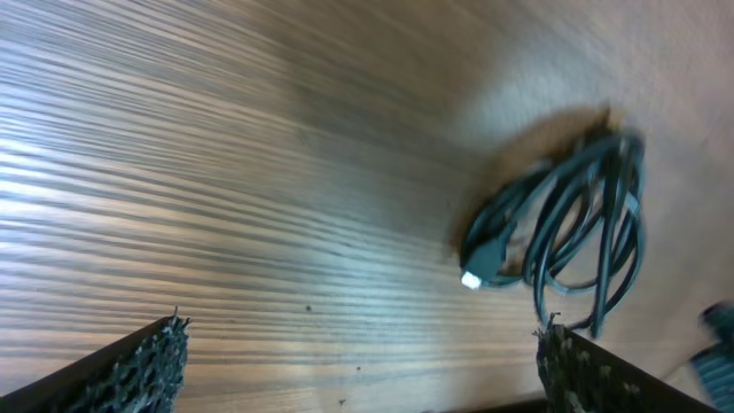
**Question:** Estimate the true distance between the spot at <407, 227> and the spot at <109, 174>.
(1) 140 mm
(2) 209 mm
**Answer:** (1) 140 mm

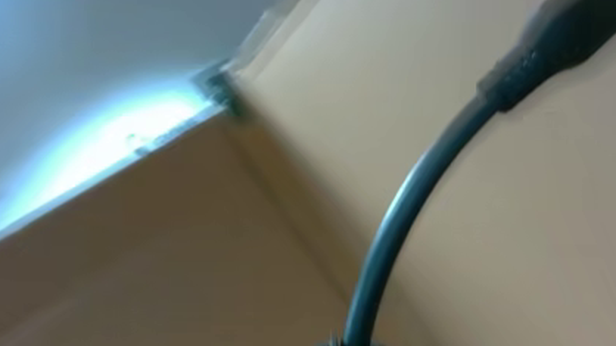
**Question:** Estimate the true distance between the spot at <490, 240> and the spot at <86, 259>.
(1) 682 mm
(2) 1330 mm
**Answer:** (1) 682 mm

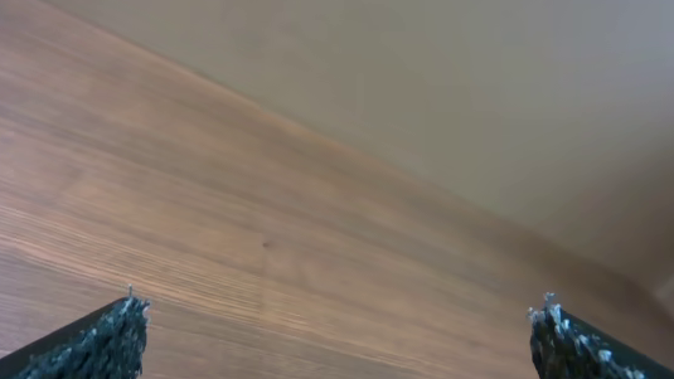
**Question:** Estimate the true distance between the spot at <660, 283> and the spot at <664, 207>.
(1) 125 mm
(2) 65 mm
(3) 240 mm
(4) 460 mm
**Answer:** (3) 240 mm

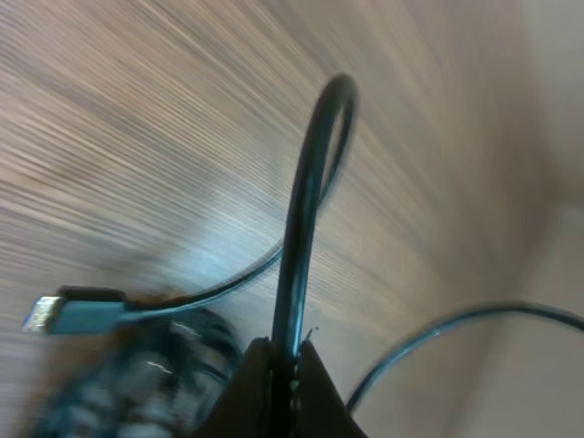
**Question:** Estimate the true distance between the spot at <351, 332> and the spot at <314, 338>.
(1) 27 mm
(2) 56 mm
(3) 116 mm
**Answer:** (2) 56 mm

